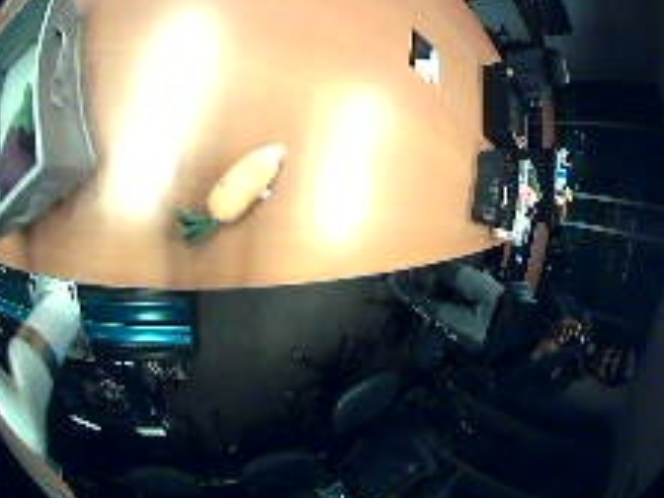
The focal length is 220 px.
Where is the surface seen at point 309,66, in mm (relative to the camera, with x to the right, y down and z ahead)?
(-48, -371, 353)

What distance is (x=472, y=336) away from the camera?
953 millimetres

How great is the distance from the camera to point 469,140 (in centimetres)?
72.5

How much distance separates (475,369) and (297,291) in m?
1.577

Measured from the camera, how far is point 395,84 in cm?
47.2

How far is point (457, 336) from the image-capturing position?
3.424 feet

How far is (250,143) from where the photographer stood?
0.348m

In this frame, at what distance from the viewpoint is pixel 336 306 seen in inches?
67.43

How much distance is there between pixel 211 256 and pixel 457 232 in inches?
33.80

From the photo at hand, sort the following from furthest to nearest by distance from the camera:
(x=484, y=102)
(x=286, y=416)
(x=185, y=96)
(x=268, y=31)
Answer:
1. (x=286, y=416)
2. (x=484, y=102)
3. (x=268, y=31)
4. (x=185, y=96)

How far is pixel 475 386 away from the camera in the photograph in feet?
4.823

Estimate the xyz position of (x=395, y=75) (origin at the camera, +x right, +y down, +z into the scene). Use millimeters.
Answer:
(174, -465, 463)

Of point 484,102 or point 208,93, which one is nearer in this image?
point 208,93

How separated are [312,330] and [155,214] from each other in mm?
1502

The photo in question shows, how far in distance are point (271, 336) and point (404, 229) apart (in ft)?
4.034

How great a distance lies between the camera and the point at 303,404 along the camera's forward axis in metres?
1.689

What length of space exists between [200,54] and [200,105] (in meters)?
0.099

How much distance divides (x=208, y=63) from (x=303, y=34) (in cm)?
21.3

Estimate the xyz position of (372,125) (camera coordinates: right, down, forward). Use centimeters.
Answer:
(9.7, -29.6, 47.1)

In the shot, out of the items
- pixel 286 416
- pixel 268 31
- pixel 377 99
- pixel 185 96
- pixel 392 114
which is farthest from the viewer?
pixel 286 416

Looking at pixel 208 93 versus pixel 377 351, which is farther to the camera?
pixel 377 351

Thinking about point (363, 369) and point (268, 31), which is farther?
point (363, 369)

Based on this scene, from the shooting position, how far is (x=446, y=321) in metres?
1.136
